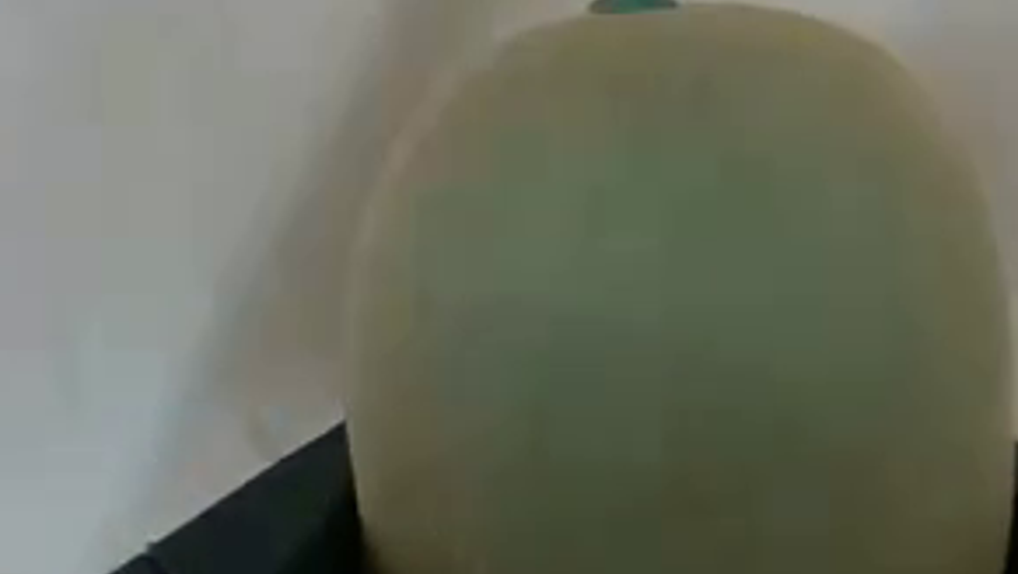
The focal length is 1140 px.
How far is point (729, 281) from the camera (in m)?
0.07
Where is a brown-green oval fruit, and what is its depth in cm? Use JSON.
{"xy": [676, 428], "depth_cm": 7.5}
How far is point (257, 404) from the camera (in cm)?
12.7
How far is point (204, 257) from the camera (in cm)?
12.1
